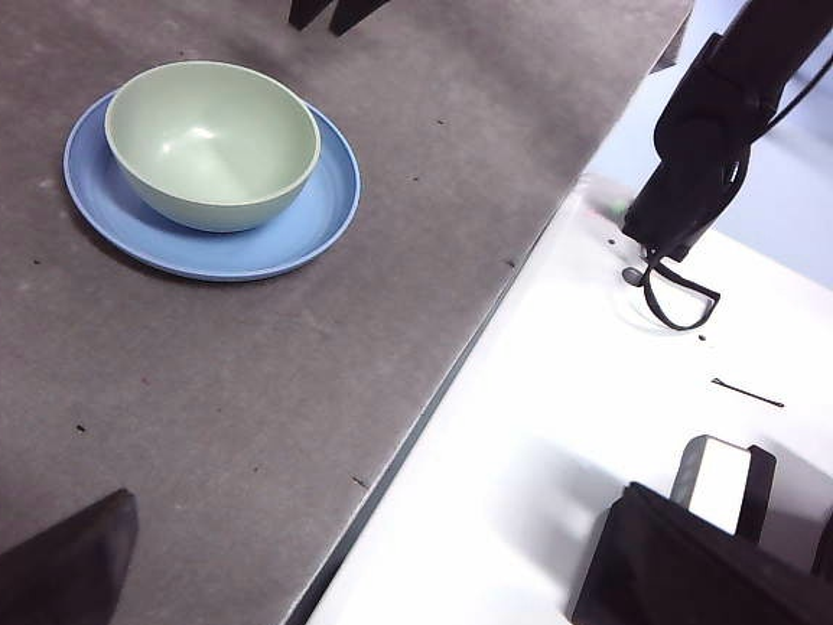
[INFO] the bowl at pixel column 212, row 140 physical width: 13 centimetres
